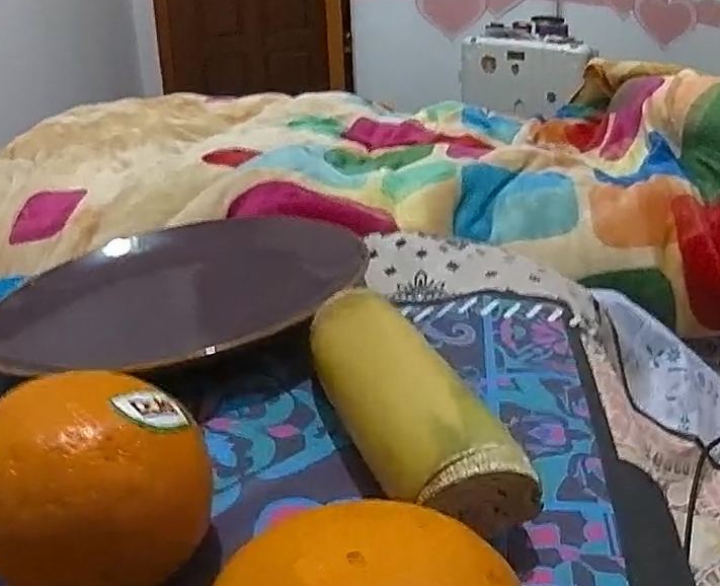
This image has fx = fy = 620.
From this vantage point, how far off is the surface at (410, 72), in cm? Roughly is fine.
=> 205 centimeters
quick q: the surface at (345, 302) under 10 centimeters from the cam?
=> No
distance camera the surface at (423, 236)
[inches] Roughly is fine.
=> 14 inches
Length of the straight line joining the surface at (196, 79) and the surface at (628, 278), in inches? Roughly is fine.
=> 104 inches
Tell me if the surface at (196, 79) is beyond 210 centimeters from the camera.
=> Yes
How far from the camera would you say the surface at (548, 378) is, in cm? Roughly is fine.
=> 22 centimeters
